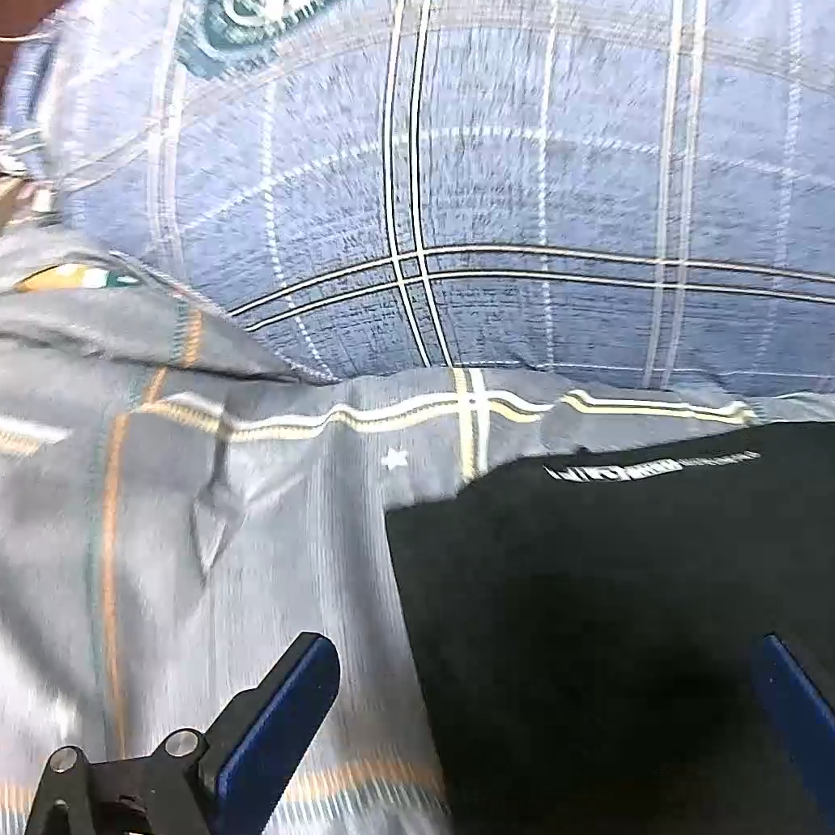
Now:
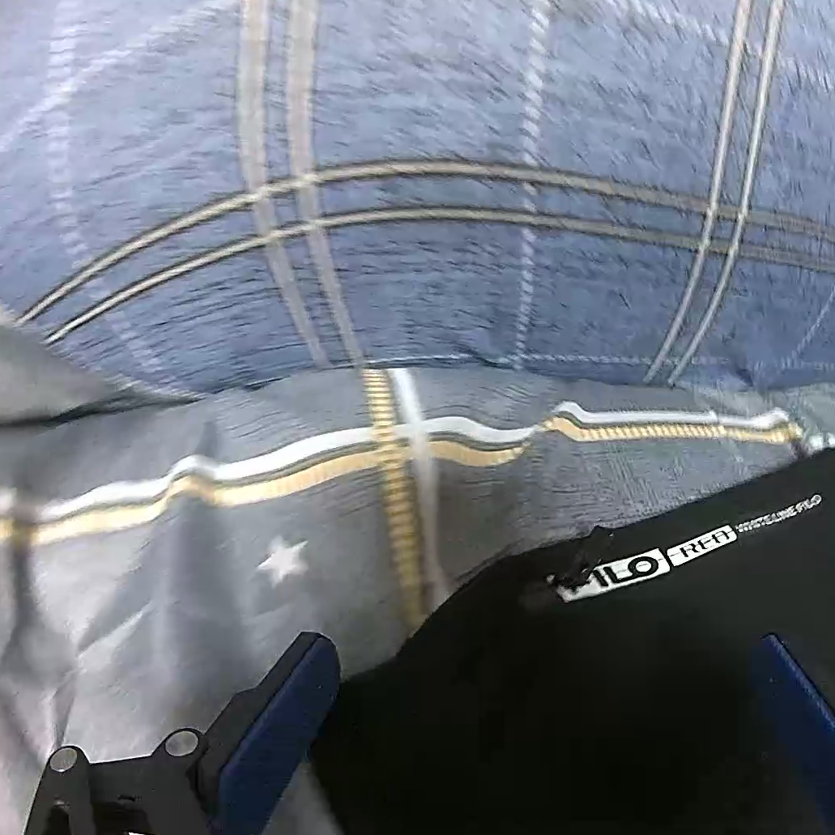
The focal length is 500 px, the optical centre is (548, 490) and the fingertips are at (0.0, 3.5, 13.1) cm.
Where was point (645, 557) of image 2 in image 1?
[610, 469]
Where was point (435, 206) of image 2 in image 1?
[491, 269]
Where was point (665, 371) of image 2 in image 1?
[656, 378]
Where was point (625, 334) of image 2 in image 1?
[617, 348]
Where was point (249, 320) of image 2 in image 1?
[384, 330]
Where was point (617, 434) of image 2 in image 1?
[611, 411]
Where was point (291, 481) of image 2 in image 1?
[403, 420]
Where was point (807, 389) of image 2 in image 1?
[779, 395]
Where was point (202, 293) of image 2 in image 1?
[358, 311]
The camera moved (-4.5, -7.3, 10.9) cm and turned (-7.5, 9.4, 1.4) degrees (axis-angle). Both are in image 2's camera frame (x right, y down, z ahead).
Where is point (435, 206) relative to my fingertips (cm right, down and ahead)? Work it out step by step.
In image 1: (491, 269)
Lens distortion: too large to triangulate
Depth by eye ≈ 15.1 cm
Right of the camera ≈ -3.9 cm
Down from the camera ≈ -9.9 cm
Offset = (right, down, depth) − fingertips = (-3.9, -9.9, 15.1) − (0.0, 3.5, 13.1) = (-3.9, -13.4, 2.0) cm
Between the fingers? no
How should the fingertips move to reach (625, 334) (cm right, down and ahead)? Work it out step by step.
In image 1: (617, 348)
Lens distortion: small
Corrected for the turn = (617, 348) rotated by (7.5, -9.4, -1.4) degrees = (531, 275)
Disparity in x = 531 − 625 = -94 px
Pixels from centre = 531 − 548 = -17 px
Depth = (focal length × move right − pixels from centre × move ahead) ÷ disparity = (500 × (-4.5) − (-17) × 10.9) ÷ (-94) = (-2250 − (-185.3)) ÷ (-94) = -2064.7 ÷ (-94) = 22.0 cm
Right of the camera ≈ 3.5 cm
Down from the camera ≈ -7.1 cm
Offset = (right, down, depth) − fingertips = (3.5, -7.1, 22.0) − (0.0, 3.5, 13.1) = (3.5, -10.6, 8.9) cm
Between the fingers? no
